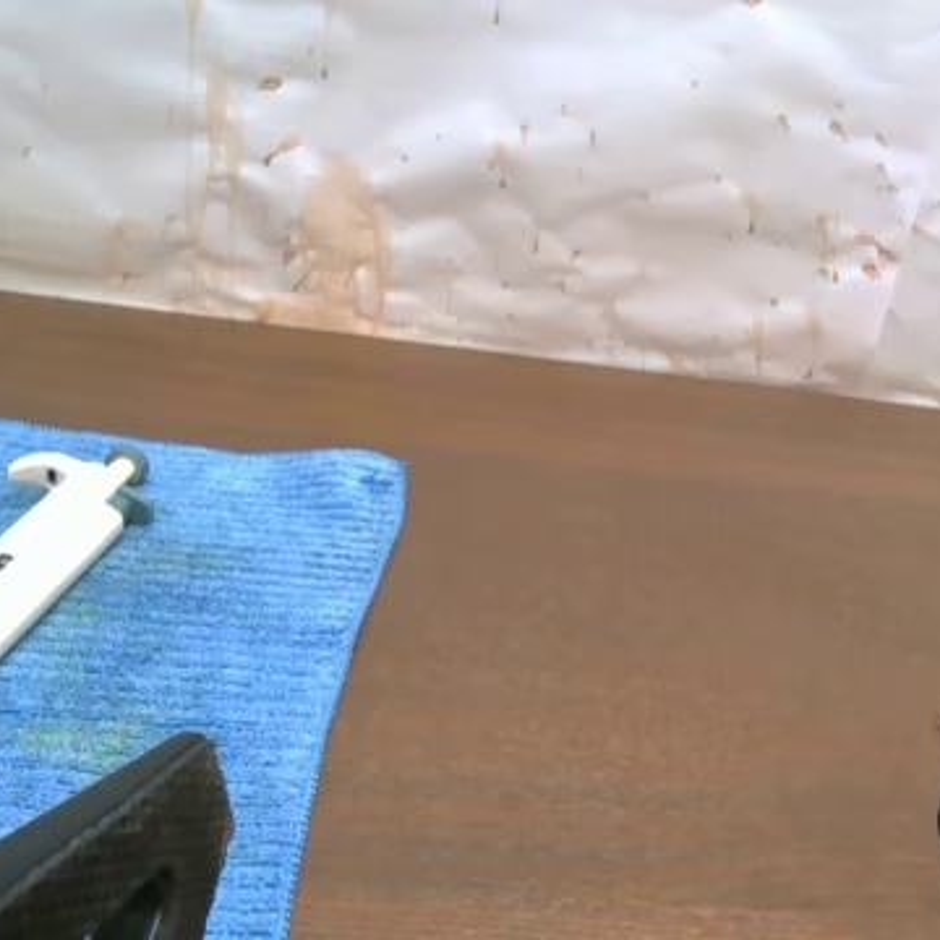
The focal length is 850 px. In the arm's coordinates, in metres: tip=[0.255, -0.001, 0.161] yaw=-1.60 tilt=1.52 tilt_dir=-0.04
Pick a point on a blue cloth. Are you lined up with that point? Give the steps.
Blue cloth: pixel (197, 641)
Going straight down, the gripper lands: below the picture
Gap right in the picture ≈ -0.129 m
Gap up in the picture ≈ 0.176 m
Picture right, in the arm's axes = (cos(yaw), sin(yaw)) = (cos(-1.60), sin(-1.60)) = (-0.029, -1.000)
Picture up, in the arm's axes = (-sin(yaw), cos(yaw)) = (1.000, -0.029)
Move = gap right × picture right + gap up × picture up = -0.129 × (-0.029, -1.000) + 0.176 × (1.000, -0.029) = (0.180, 0.124) m
New position = tip + move = (0.255, -0.001) + (0.180, 0.124) = (0.435, 0.123) m
Distance to move = √(0.180² + 0.124²) = 0.219 m
Lined up (within 0.02 m)? 0.219 ≥ 0.02, so no
